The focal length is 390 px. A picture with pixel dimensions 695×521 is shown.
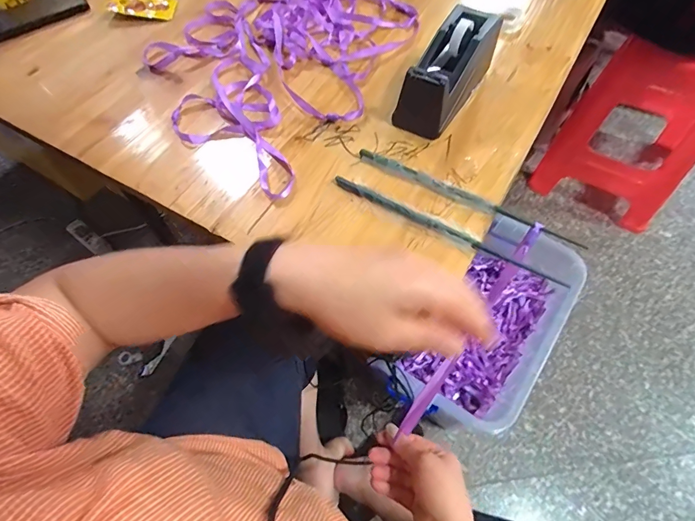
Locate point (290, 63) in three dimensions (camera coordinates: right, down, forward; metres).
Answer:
(-0.078, -0.264, 0.522)

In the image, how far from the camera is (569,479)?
927mm

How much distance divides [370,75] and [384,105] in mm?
59

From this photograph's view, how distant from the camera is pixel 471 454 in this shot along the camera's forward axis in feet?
3.145

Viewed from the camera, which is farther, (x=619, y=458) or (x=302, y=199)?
(x=619, y=458)

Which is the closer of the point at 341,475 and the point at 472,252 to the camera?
the point at 472,252

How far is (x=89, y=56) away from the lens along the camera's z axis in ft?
2.017

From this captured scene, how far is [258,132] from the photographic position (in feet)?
1.498

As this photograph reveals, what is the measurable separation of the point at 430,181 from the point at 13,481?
39.8 cm

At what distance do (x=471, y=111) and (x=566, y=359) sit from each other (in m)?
0.842

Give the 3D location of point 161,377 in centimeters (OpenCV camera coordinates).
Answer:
(-53.5, 33.3, 108.5)

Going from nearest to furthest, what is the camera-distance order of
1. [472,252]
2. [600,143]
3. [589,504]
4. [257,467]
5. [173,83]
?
[472,252] → [257,467] → [173,83] → [589,504] → [600,143]

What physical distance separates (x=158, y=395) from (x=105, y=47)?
2.879ft

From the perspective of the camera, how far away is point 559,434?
98.1 centimetres

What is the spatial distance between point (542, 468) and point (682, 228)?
0.885 metres

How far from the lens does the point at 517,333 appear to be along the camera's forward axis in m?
0.927

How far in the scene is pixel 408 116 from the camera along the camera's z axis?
1.469ft

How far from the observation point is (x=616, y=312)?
3.724ft

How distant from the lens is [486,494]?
0.924 metres

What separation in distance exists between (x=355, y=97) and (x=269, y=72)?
12.5 centimetres

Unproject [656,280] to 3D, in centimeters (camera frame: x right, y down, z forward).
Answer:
(86.8, 5.7, 118.2)

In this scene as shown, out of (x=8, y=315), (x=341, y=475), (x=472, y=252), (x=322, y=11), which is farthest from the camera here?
(x=341, y=475)

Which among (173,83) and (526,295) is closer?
(173,83)
